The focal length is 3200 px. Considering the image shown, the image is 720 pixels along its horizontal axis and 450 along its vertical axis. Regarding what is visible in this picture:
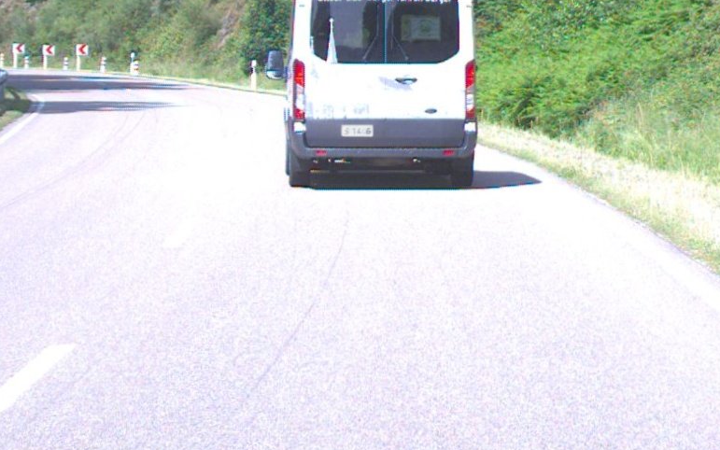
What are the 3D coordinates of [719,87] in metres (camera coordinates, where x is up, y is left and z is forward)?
(2.07, -5.43, 48.17)

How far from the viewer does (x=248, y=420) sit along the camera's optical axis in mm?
13036

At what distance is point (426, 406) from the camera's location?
1353 cm

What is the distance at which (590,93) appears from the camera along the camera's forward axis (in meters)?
58.8

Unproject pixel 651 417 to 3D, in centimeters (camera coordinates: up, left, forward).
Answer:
(-79, -120, 1323)

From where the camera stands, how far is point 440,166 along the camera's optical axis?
34.2 metres

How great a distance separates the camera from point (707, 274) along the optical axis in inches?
830

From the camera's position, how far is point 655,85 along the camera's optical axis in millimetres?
56987

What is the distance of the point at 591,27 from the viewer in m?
68.6

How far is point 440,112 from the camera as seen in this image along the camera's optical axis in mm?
33186

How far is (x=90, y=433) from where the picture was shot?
41.6 ft
